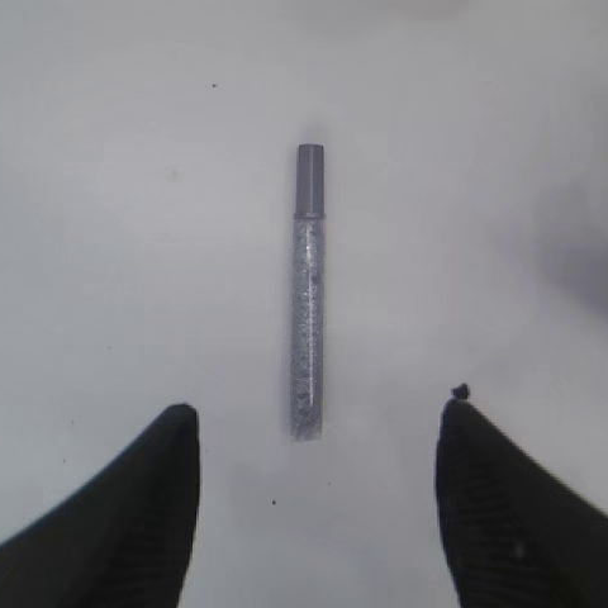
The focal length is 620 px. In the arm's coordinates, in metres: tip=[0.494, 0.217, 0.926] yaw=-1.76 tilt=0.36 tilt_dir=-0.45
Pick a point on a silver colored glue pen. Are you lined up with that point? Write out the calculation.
Silver colored glue pen: pixel (308, 252)
Spot straight below the gripper: (281, 353)
Gap right in the picture ≈ 0.011 m
Gap up in the picture ≈ 0.045 m
Picture right, in the arm's axes = (cos(yaw), sin(yaw)) = (cos(-1.76), sin(-1.76)) = (-0.188, -0.982)
Picture up, in the arm's axes = (-sin(yaw), cos(yaw)) = (0.982, -0.188)
Move = gap right × picture right + gap up × picture up = 0.011 × (-0.188, -0.982) + 0.045 × (0.982, -0.188) = (0.042, -0.019) m
Goal = tip + move = (0.494, 0.217) + (0.042, -0.019) = (0.536, 0.198) m
Distance to move = √(0.042² + (-0.019)²) = 0.046 m
Lined up (within 0.02 m)? 0.046 ≥ 0.02, so no
